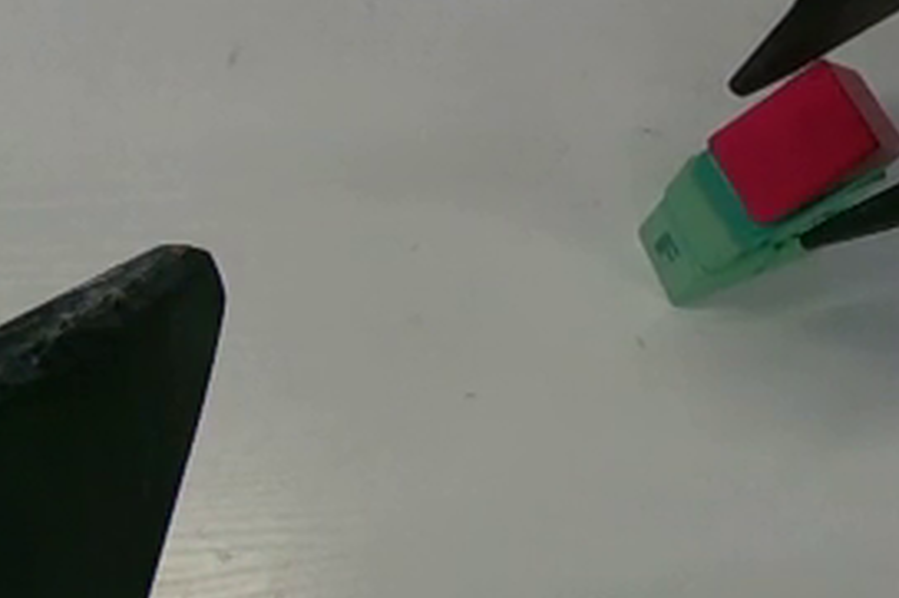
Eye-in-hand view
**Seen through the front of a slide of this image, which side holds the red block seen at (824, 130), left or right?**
right

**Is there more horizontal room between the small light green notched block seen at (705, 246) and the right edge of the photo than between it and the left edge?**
no

